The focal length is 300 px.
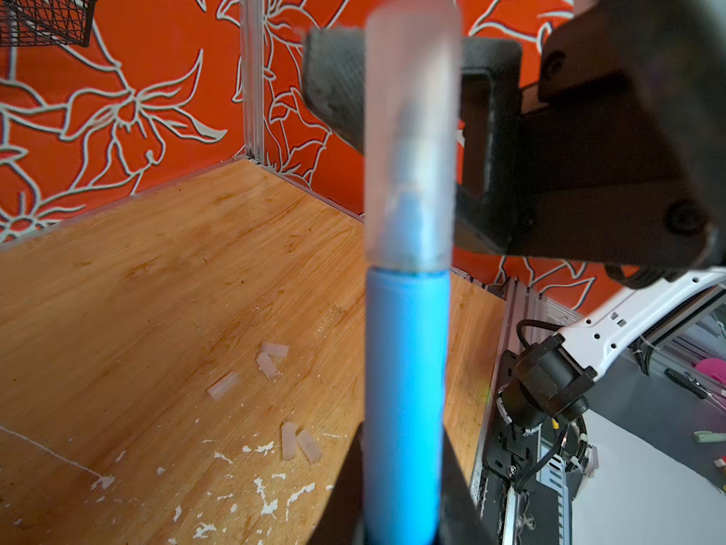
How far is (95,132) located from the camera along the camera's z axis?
0.547m

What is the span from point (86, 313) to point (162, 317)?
8.5 centimetres

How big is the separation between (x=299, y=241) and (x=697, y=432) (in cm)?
79.1

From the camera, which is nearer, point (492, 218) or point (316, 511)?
point (492, 218)

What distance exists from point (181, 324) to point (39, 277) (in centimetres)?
19.9

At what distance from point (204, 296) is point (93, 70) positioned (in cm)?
36.6

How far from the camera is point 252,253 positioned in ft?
1.895

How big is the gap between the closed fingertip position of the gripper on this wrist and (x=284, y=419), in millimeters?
341

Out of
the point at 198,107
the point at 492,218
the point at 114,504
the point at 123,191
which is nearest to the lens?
the point at 492,218

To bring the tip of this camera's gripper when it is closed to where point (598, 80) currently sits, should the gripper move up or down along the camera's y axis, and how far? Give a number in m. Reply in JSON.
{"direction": "up", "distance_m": 0.098}

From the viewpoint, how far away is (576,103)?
0.283 feet

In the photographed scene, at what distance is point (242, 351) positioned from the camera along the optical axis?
0.447 meters

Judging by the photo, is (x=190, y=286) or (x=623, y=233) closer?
(x=623, y=233)

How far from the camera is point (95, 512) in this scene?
0.317 m

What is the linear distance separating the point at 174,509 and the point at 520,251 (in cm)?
39.5

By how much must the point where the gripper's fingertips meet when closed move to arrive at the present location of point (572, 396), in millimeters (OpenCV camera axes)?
(235, 86, 240)

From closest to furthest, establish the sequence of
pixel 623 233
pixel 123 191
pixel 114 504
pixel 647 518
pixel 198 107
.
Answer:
pixel 623 233 → pixel 114 504 → pixel 647 518 → pixel 123 191 → pixel 198 107

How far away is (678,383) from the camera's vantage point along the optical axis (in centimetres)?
55.8

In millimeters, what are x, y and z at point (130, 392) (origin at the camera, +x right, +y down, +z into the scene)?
(-267, 129, 390)

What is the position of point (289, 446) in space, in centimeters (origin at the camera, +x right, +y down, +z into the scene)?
(-8.3, 18.9, 37.3)

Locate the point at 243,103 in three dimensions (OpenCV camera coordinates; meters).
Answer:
(-0.287, -0.385, 0.766)

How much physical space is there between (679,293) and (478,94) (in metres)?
0.398

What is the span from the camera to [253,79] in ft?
2.407

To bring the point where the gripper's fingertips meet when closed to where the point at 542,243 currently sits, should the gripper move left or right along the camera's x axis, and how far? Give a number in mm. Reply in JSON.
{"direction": "right", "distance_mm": 49}

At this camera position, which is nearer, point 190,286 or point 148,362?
point 148,362

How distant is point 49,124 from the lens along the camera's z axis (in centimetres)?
49.5

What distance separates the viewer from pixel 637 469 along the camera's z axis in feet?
1.400
